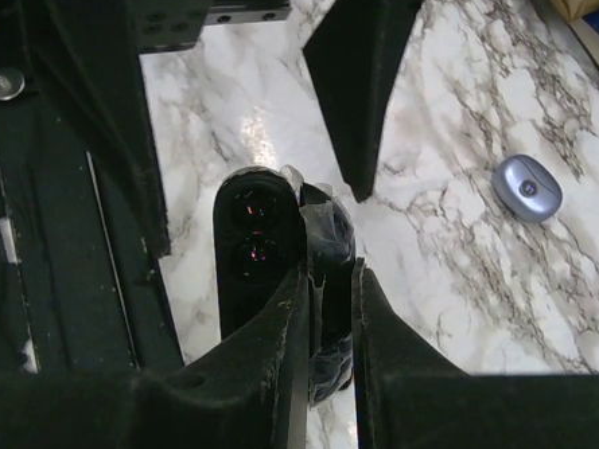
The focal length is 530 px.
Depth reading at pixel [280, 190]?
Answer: Maybe 14.8 centimetres.
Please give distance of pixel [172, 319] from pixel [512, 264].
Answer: My estimate is 28.0 centimetres.
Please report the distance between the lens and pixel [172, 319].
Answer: Depth: 40.5 centimetres.
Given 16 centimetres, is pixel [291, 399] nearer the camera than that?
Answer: Yes.
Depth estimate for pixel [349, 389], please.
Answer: 39.6 centimetres.
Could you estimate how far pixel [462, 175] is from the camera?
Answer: Roughly 45.9 centimetres from the viewpoint.
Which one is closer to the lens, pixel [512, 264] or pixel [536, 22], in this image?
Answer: Pixel [512, 264] sits closer.
